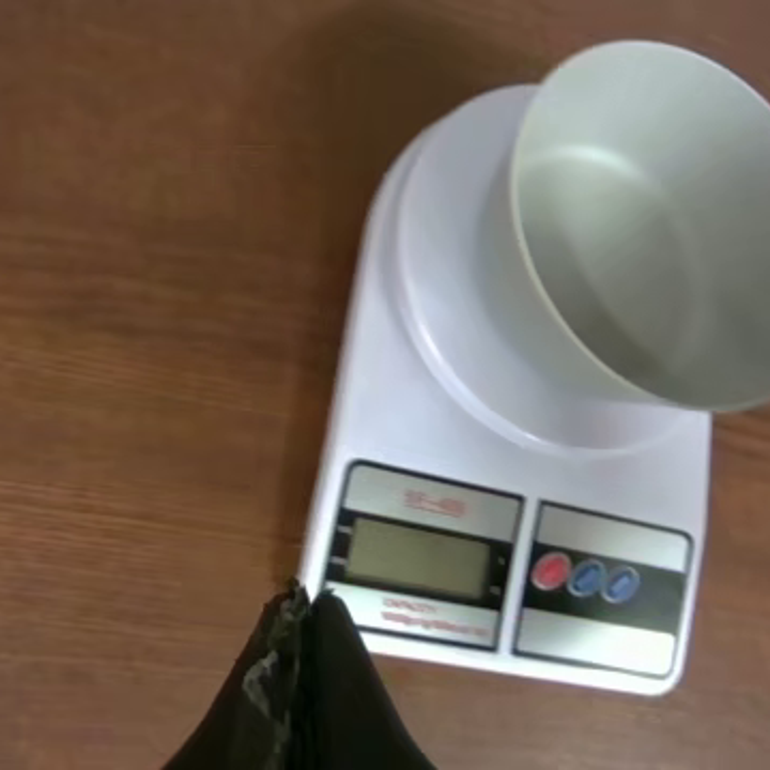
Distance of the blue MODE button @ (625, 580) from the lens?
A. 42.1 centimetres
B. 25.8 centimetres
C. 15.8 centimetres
B
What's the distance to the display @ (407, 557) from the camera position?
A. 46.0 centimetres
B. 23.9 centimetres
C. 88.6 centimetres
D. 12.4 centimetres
B
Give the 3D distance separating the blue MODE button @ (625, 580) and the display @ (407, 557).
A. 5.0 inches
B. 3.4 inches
B
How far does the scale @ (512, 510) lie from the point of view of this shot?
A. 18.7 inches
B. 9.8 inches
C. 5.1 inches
B
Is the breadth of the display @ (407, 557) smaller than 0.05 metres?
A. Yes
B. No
A
